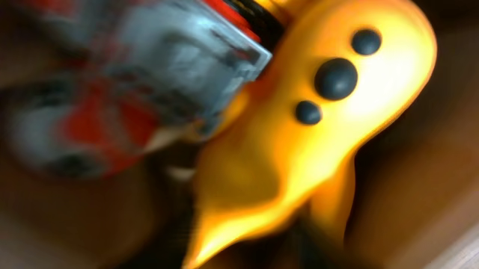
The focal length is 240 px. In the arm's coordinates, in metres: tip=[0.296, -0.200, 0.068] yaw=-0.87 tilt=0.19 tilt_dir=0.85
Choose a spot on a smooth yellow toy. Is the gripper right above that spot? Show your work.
Smooth yellow toy: pixel (345, 78)
Spot straight below the gripper: (239, 220)
Offset right in the image ≈ 0.032 m
Offset up in the image ≈ 0.055 m
Image right, in the arm's axes = (cos(yaw), sin(yaw)) = (cos(-0.87), sin(-0.87)) = (0.645, -0.764)
Image up, in the arm's axes = (-sin(yaw), cos(yaw)) = (0.764, 0.645)
Move = offset right * image right + offset up * image up = 0.032 * (0.645, -0.764) + 0.055 * (0.764, 0.645) = (0.063, 0.011) m
Goal = tip + move = (0.296, -0.200) + (0.063, 0.011) = (0.359, -0.189) m
Distance to move = sqrt(0.063^2 + 0.011^2) = 0.064 m
Lined up (within 0.02 m)? 0.064 >= 0.02, so no
